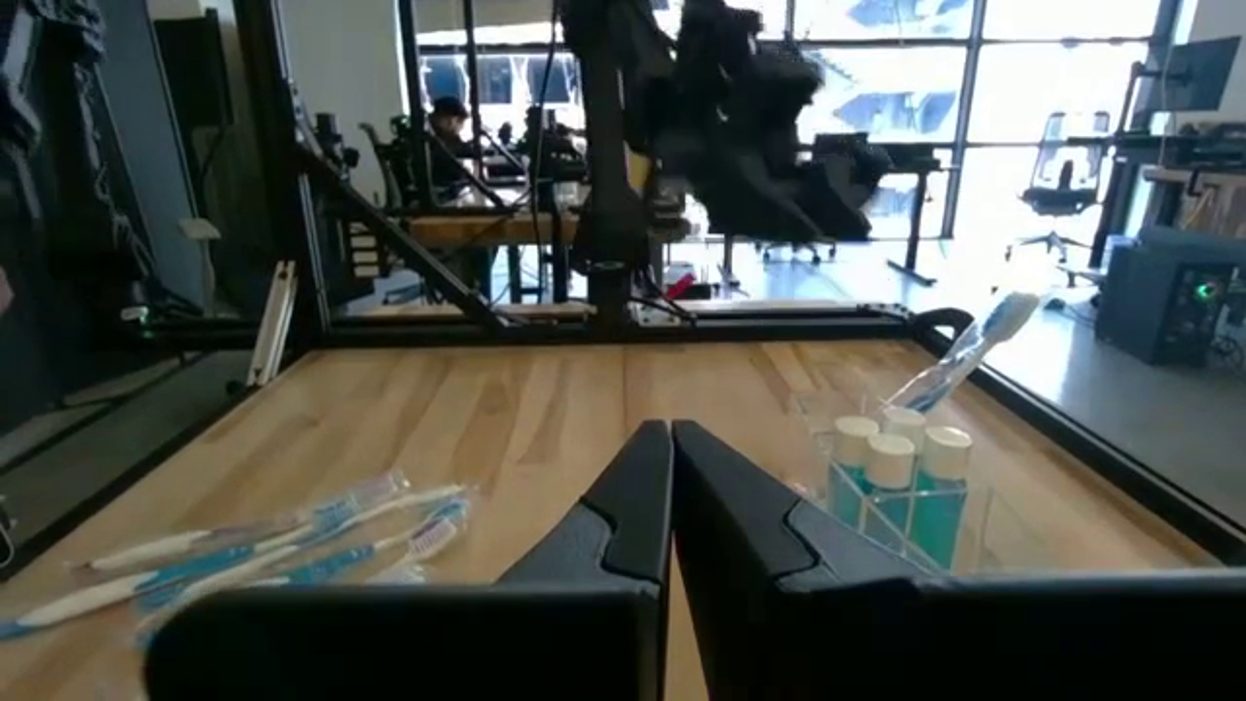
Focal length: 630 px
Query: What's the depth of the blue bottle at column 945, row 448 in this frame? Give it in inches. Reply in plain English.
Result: Along the camera's viewing axis, the blue bottle at column 945, row 448 is 12.6 in out.
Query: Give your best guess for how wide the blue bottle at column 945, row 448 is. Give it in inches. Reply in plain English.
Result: A grasp on the blue bottle at column 945, row 448 requires a jaw opening of about 1.0 in.
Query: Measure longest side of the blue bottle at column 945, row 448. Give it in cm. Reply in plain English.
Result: Measured end to end, the blue bottle at column 945, row 448 is approximately 7.0 cm.
